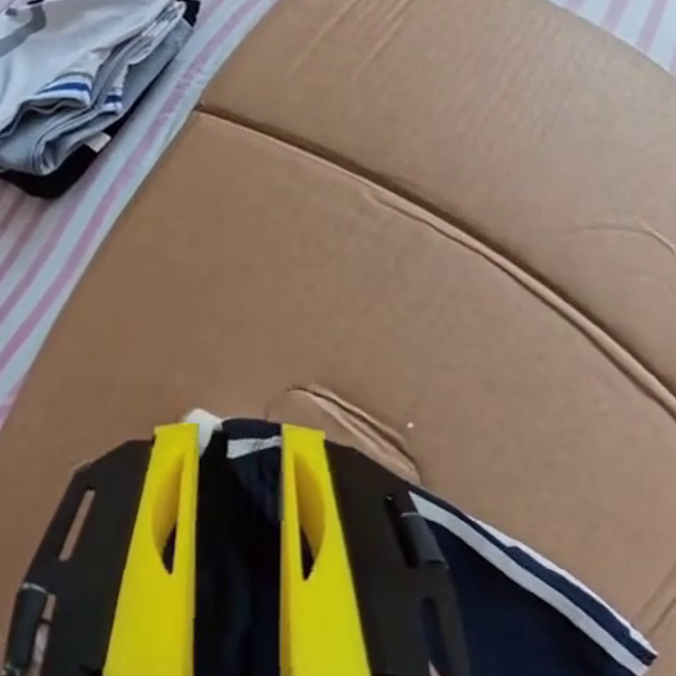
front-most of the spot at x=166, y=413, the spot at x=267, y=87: spot at x=166, y=413
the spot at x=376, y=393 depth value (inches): 16.0
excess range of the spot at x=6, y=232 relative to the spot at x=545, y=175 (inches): 2.7
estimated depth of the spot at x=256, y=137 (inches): 18.7
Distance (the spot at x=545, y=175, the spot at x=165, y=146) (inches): 17.3
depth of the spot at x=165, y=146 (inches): 19.5
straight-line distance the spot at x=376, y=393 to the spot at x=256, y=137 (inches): 12.5
